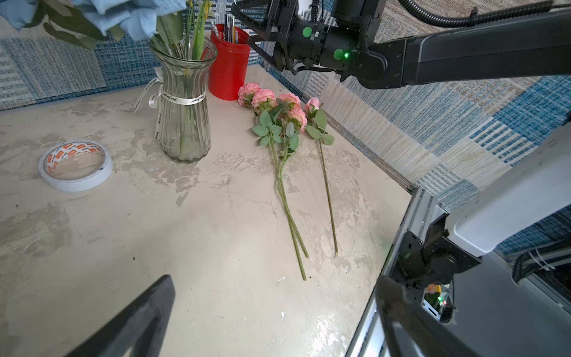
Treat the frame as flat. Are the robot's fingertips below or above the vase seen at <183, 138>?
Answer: below
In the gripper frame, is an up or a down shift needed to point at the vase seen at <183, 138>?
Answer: down
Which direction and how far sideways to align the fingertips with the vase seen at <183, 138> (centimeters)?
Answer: left 17.6 cm
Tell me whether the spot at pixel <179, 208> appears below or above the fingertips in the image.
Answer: above
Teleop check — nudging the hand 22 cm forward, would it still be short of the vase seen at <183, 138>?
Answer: yes
